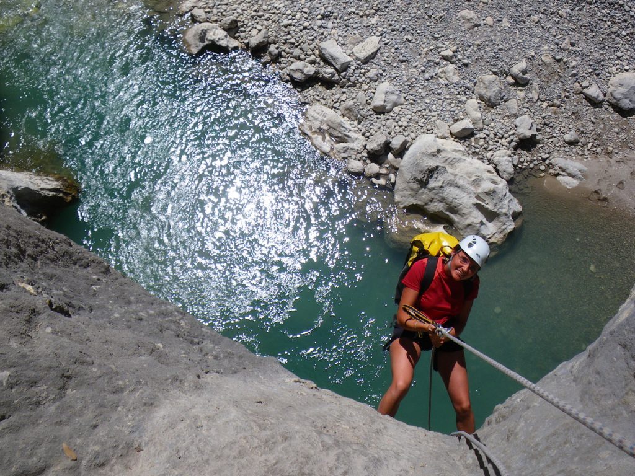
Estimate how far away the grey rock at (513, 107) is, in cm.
919.5
